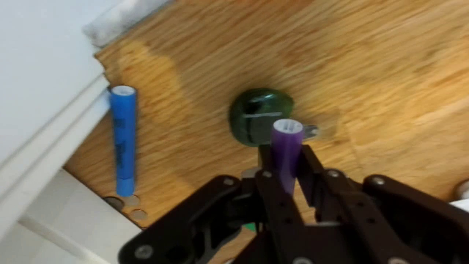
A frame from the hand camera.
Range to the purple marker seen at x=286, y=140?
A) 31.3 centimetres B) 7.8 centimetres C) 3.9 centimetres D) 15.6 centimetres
D)
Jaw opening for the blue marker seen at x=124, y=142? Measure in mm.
17 millimetres
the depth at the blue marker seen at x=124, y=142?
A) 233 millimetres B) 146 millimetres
A)
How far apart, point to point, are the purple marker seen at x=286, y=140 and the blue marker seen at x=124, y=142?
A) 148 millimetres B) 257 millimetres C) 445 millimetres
A)
